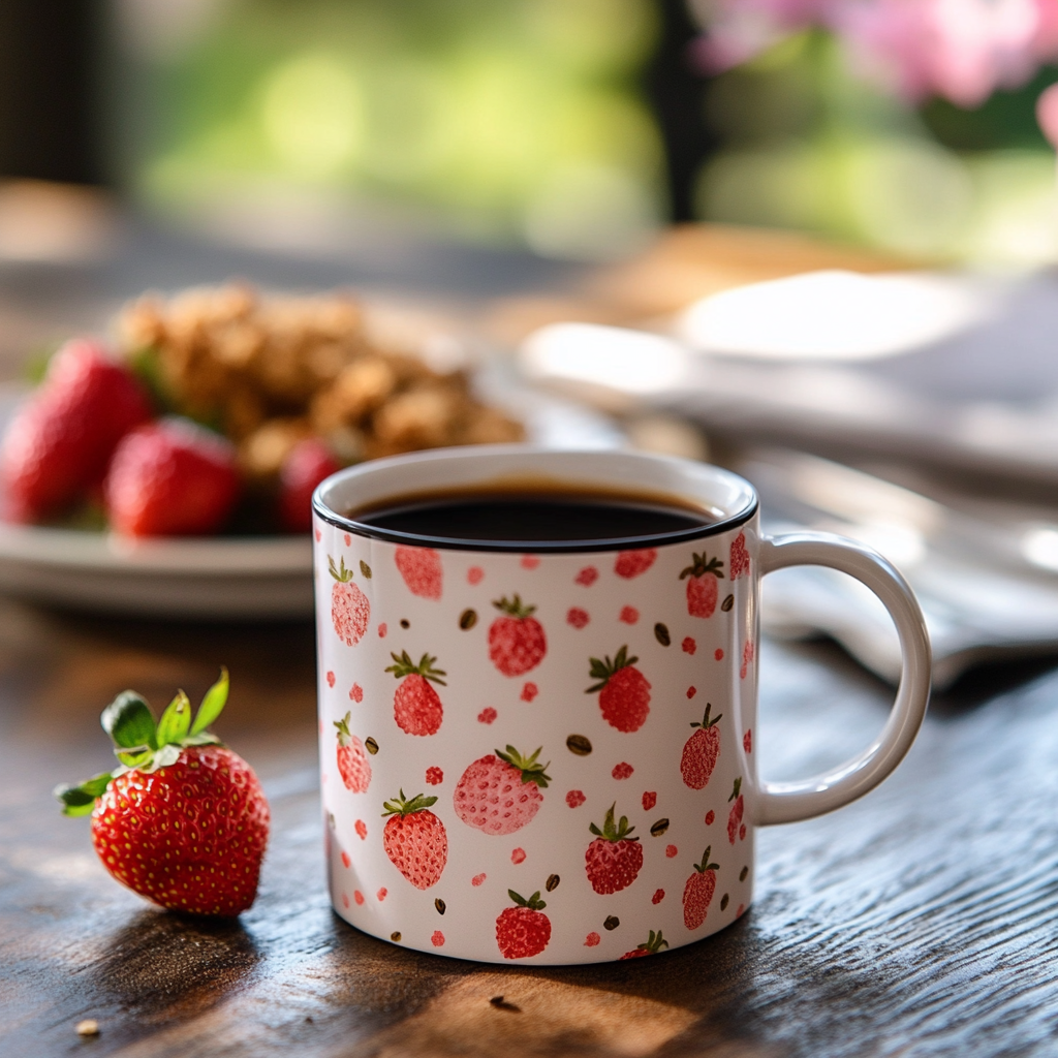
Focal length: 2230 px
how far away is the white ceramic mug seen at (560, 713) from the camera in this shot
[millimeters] Approximately 397 mm.
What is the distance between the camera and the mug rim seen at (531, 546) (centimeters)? Approximately 39.2 cm.
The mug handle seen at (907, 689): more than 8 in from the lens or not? Yes.
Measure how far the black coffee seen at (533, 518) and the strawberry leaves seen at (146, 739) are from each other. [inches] Approximately 3.5 in.
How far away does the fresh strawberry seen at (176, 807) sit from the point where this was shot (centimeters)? Approximately 41.7 cm.
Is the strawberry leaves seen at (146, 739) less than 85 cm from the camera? Yes.
